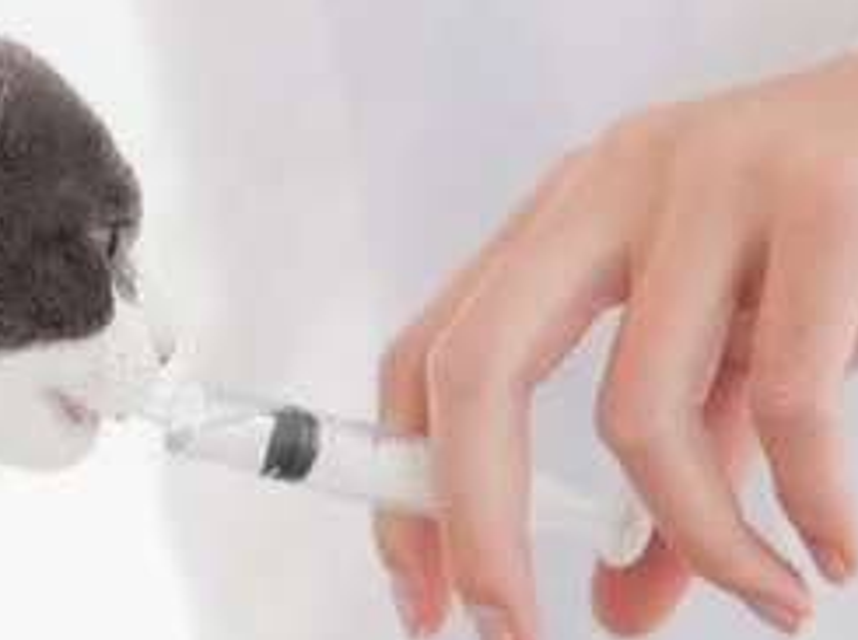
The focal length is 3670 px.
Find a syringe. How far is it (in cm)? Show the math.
Position in the image: (365, 463)
Edges: (148, 407), (649, 536)
Apparent size = √((649 − 148)² + (536 − 407)²) = 517 px
True size ≈ 9.0 cm
Distance = focal length × true size / apparent size = 3670 × 9.0 / 517 = 63.9 cm
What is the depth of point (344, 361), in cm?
79.7
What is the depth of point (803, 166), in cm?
60.4
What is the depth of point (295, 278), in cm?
79.9
